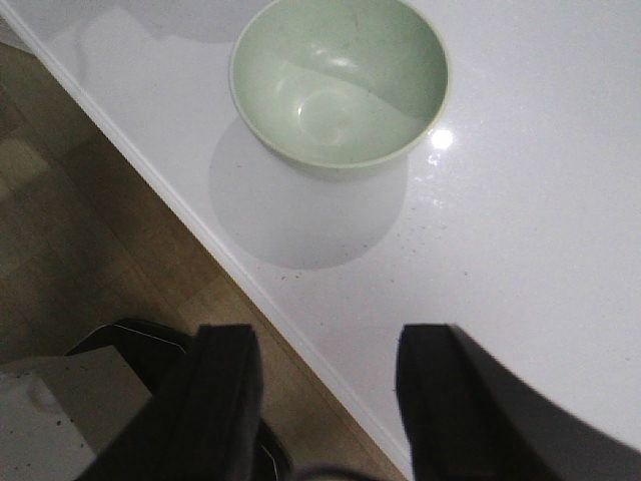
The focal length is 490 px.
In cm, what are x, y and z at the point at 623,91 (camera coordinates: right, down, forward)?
(22.5, -10.1, 36.5)

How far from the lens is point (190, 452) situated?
0.243 feet

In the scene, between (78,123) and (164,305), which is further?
(78,123)

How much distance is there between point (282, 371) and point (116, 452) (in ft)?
3.28

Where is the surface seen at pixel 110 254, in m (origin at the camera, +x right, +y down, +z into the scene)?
(-0.473, 0.057, 1.134)

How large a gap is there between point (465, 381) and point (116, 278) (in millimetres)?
1133

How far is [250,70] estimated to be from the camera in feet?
1.01

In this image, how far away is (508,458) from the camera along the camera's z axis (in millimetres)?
74

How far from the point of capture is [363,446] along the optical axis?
38.86 inches

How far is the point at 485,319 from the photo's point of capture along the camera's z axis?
0.31 metres

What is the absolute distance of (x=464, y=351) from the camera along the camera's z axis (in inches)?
3.79

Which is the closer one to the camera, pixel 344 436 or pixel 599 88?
pixel 599 88

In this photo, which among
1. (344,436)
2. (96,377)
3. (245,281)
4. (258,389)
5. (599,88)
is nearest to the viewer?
(258,389)

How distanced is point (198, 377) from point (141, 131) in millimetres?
298

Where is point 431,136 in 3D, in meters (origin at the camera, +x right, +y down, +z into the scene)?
(0.081, -0.065, 0.350)

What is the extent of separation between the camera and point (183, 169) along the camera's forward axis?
0.34m

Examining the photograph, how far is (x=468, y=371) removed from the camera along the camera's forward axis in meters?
0.09

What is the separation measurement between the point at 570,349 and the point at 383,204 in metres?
0.14

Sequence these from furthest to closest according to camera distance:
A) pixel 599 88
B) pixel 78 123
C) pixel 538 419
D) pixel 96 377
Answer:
pixel 78 123 > pixel 96 377 > pixel 599 88 > pixel 538 419

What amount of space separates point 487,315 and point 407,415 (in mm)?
224

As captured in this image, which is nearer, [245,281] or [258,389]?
[258,389]

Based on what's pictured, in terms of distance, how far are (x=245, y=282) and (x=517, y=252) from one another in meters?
0.18

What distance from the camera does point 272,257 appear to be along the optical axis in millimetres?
320
